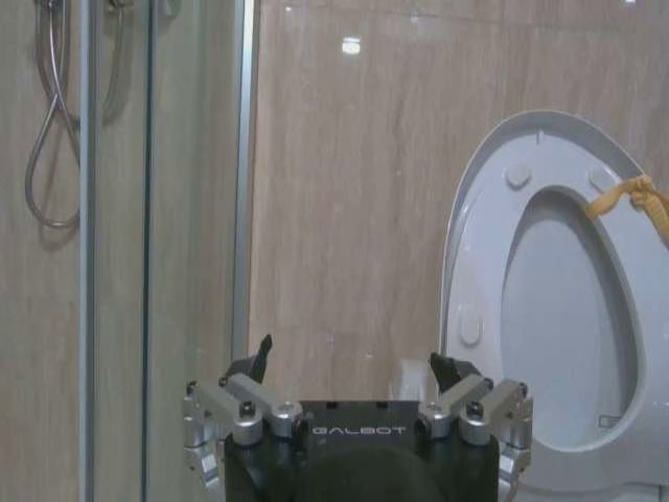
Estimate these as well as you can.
distance from camera to the chrome hose at (x=47, y=116): 83 cm
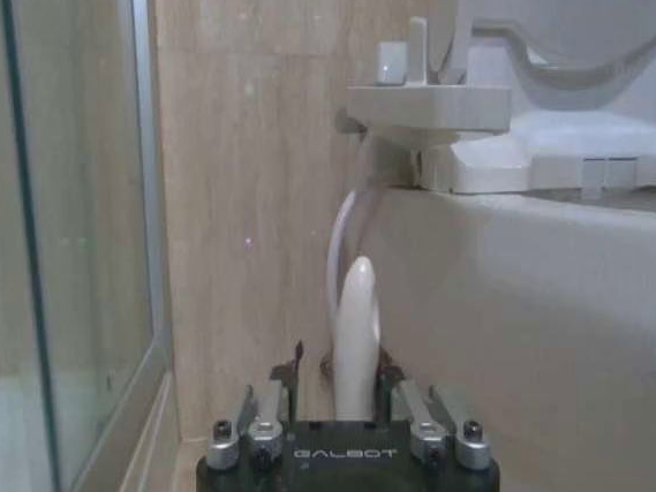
distance from camera to the spot at pixel (x=536, y=189): 47 cm
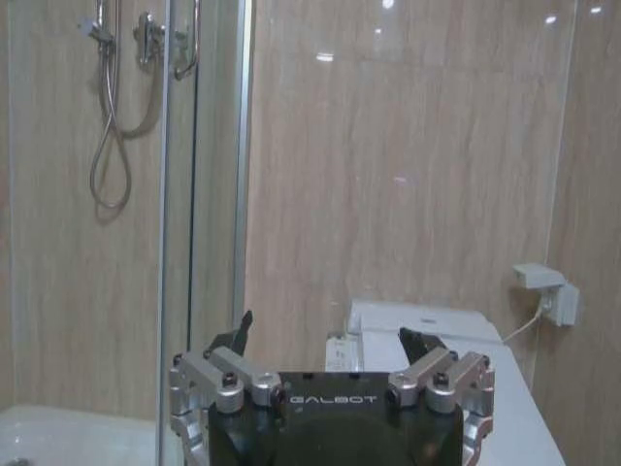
distance from camera to the lid at (x=529, y=413): 64 cm
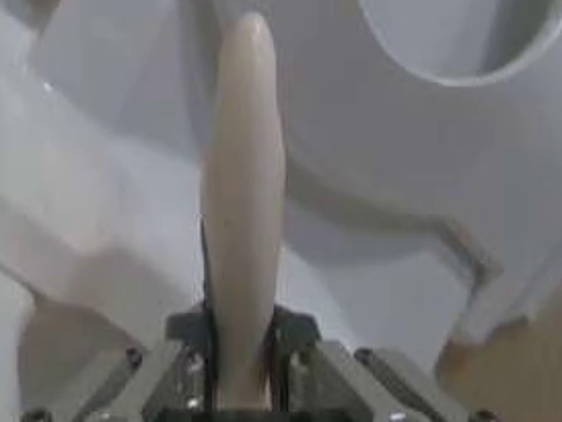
distance from camera to the handle at (x=239, y=188): 16 cm
